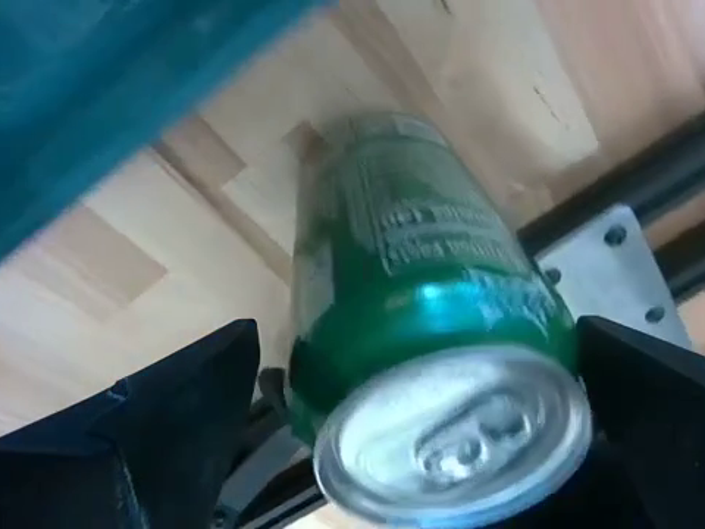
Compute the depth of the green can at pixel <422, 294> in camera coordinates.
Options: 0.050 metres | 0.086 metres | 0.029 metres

0.086 metres

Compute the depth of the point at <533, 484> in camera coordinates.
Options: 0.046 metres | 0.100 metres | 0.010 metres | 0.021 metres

0.100 metres

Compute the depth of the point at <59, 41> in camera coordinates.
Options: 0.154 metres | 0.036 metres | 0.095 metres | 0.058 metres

0.154 metres

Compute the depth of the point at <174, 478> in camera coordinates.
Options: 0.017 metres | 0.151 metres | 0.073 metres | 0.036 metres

0.073 metres

